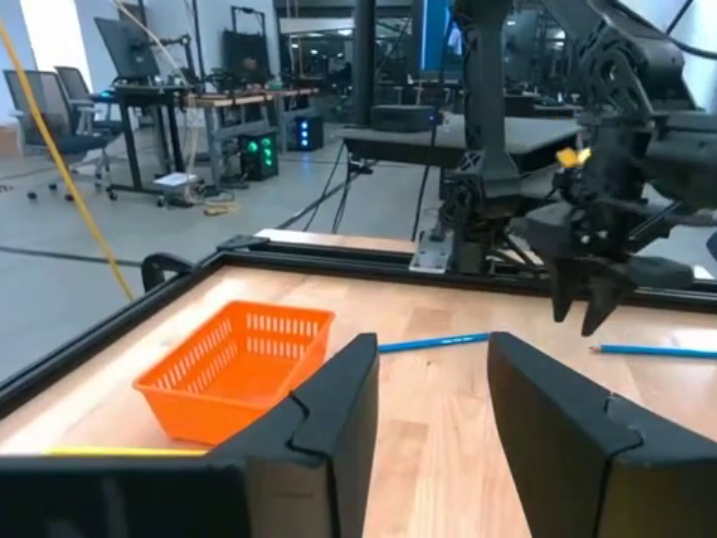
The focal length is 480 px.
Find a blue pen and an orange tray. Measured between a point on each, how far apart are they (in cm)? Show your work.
Blue pen: at (626, 350), depth ≈ 51.3 cm
Orange tray: at (248, 357), depth ≈ 48.8 cm
Offset across the image ≈ 39.5 cm
Depth offset = 51.3 - 48.8 = 2.5 cm
Distance = √(offset across the image² + depth offset²) = √(39.5² + 2.5²) = 39.6 cm
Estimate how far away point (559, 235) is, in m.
0.43
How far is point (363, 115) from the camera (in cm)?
114.9
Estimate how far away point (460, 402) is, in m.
0.43
